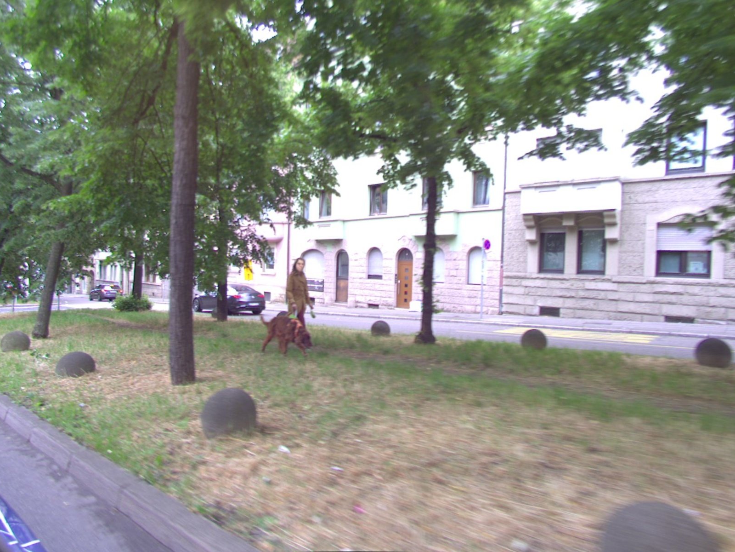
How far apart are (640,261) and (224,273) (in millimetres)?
14210

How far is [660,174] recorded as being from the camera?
1528 cm

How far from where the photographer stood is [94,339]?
10052 millimetres

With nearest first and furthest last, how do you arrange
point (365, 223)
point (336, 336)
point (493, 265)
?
1. point (336, 336)
2. point (493, 265)
3. point (365, 223)

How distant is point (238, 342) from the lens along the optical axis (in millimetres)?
9888

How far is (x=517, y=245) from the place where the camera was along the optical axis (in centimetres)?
1823

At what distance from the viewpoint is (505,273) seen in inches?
730

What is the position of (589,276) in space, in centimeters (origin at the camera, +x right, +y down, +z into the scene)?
(795, 3, 1665)

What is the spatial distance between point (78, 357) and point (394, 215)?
16.4m

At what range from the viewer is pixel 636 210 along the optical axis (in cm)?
1571

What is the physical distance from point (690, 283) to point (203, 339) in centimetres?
1470

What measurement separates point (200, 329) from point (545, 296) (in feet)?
41.1

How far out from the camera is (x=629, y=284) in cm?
1582

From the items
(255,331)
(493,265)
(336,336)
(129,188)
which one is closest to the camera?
(129,188)

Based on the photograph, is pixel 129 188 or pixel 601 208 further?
pixel 601 208

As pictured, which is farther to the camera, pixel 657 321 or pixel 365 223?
pixel 365 223

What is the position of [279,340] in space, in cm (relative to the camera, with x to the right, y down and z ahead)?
(-174, 123, 893)

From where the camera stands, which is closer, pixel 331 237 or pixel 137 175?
pixel 137 175

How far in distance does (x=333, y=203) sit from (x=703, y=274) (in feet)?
68.1

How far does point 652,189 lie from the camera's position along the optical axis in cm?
1542

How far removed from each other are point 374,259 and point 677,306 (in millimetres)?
13087

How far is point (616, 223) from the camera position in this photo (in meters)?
15.8

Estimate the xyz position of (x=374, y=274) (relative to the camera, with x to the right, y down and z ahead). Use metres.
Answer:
(0.34, -0.07, 23.64)
